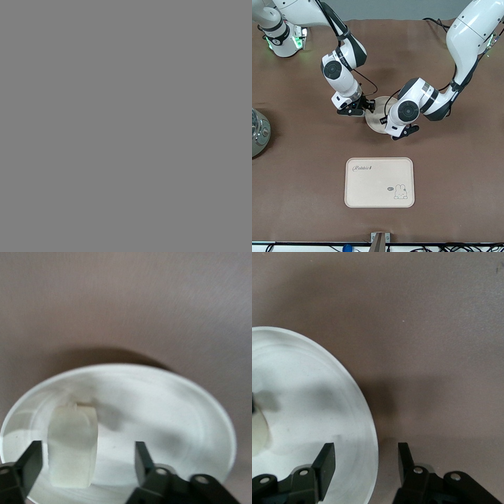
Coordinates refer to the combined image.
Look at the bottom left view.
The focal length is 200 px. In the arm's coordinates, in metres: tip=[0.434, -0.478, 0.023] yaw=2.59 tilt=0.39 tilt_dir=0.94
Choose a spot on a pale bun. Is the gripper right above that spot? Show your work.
Pale bun: at (72, 444)
Spot straight below the gripper: (88, 457)
Gap right in the picture ≈ -0.009 m
Gap up in the picture ≈ 0.021 m
Picture right, in the arm's axes = (cos(yaw), sin(yaw)) = (cos(2.59), sin(2.59)) = (-0.852, 0.524)
Picture up, in the arm's axes = (-sin(yaw), cos(yaw)) = (-0.524, -0.852)
Move = gap right × picture right + gap up × picture up = -0.009 × (-0.852, 0.524) + 0.021 × (-0.524, -0.852) = (-0.003, -0.023) m
New position = tip + move = (0.434, -0.478) + (-0.003, -0.023) = (0.431, -0.501) m
Distance to move = √((-0.003)² + (-0.023)²) = 0.023 m
Lined up (within 0.02 m)? 0.023 ≥ 0.02, so no
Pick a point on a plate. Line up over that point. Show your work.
Plate: at (167, 415)
Spot straight below the gripper: (88, 457)
Gap right in the picture ≈ 0.067 m
Gap up in the picture ≈ 0.024 m
Picture right, in the arm's axes = (cos(yaw), sin(yaw)) = (cos(2.59), sin(2.59)) = (-0.852, 0.524)
Picture up, in the arm's axes = (-sin(yaw), cos(yaw)) = (-0.524, -0.852)
Move = gap right × picture right + gap up × picture up = 0.067 × (-0.852, 0.524) + 0.024 × (-0.524, -0.852) = (-0.070, 0.015) m
New position = tip + move = (0.434, -0.478) + (-0.070, 0.015) = (0.364, -0.463) m
Distance to move = √((-0.070)² + 0.015²) = 0.072 m
Lined up before moving (within 0.02 m)? 0.072 ≥ 0.02, so no
